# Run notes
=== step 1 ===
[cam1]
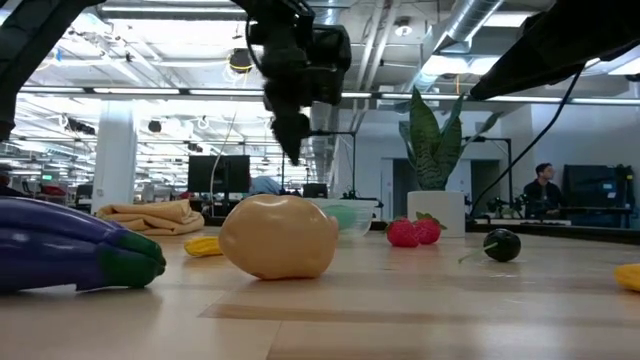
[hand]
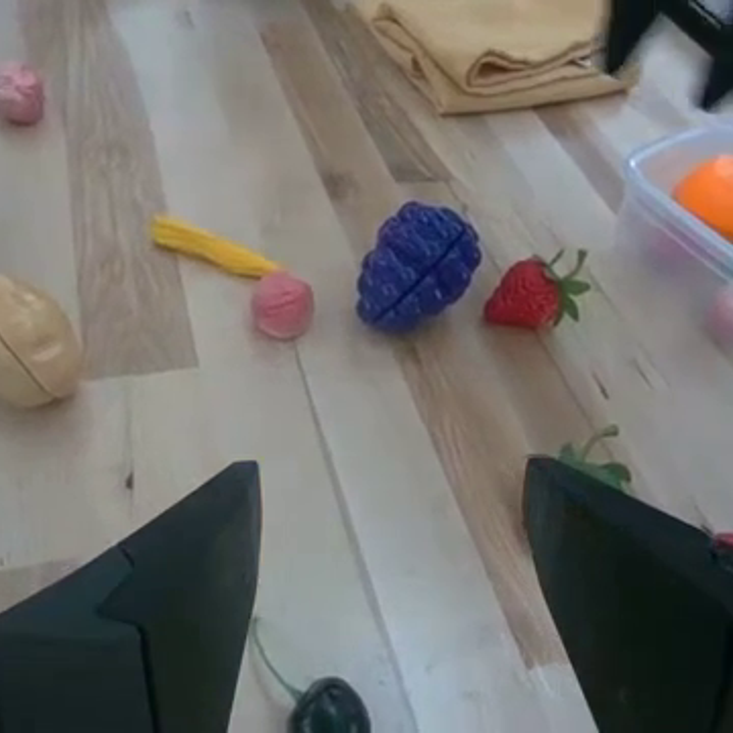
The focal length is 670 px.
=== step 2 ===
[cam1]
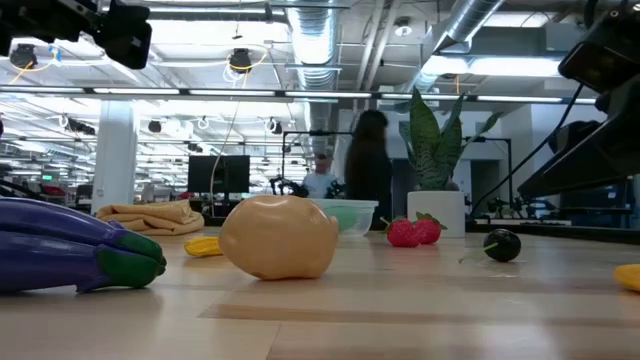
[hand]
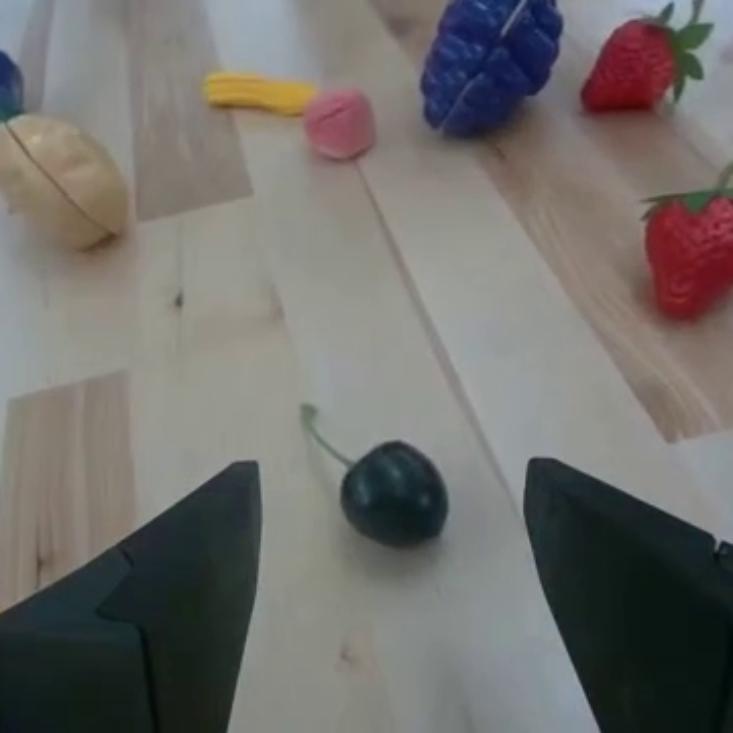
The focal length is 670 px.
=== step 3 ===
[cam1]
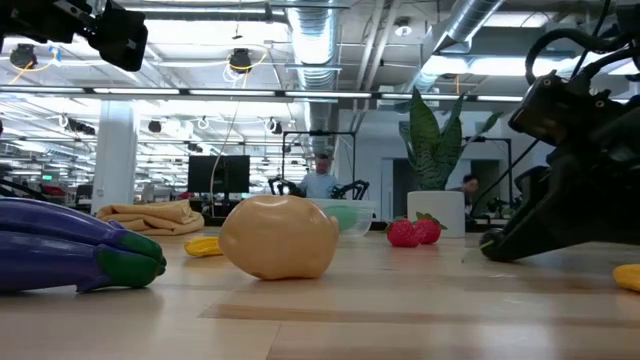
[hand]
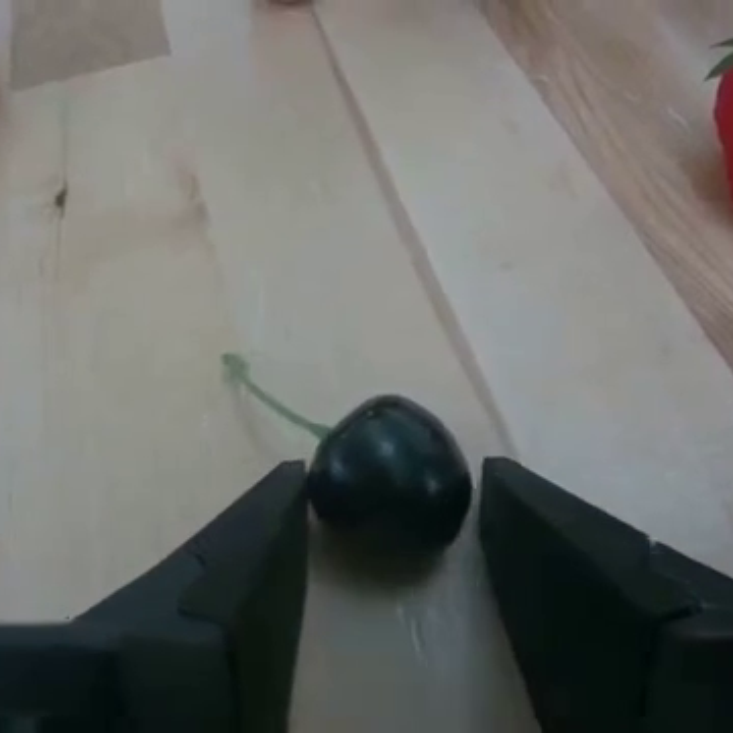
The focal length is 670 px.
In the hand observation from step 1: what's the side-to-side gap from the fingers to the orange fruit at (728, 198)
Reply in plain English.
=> The lateral offset of the orange fruit at (728, 198) from the gripper fingertips is 8.1 in to the right.
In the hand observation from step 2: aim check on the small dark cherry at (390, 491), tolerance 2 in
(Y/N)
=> Y
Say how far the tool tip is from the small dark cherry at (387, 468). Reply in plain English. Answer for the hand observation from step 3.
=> The separation between the fingertips and the small dark cherry at (387, 468) measures 0.6 in.
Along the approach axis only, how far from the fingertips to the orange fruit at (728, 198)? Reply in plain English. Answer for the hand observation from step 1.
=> Moving straight along its axis, the tool tip reaches the level of the orange fruit at (728, 198) after 10.8 in.
